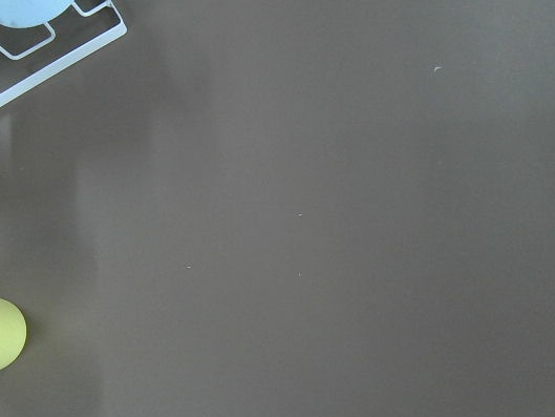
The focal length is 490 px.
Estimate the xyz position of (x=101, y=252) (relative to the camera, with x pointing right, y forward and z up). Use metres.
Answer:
(-0.145, 0.396, -0.036)

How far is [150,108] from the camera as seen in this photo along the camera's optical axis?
1.390 ft

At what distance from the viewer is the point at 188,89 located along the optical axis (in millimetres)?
428

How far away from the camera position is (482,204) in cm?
41.0

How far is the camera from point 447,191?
1.352 ft

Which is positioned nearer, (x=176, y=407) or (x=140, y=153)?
(x=176, y=407)

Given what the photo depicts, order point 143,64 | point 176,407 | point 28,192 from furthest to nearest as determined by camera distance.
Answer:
point 143,64
point 28,192
point 176,407

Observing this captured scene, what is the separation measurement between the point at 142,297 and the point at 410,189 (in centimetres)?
23.8

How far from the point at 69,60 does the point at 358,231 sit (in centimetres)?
29.2

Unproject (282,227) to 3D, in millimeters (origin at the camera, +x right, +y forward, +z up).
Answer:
(4, 403, -16)

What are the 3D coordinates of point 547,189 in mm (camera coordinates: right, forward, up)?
(224, 414, 16)

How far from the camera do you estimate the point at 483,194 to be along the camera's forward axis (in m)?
0.412

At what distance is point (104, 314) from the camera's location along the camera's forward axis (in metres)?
0.385

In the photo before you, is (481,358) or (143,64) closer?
(481,358)

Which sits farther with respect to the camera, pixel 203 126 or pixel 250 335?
pixel 203 126

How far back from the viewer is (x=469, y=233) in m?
0.405

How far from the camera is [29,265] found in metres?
0.392

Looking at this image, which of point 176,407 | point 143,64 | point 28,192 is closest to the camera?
point 176,407

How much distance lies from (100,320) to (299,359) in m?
0.162

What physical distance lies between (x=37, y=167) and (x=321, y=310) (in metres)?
0.268

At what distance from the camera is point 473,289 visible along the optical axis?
0.395m

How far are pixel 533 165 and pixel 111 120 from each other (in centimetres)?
36.1
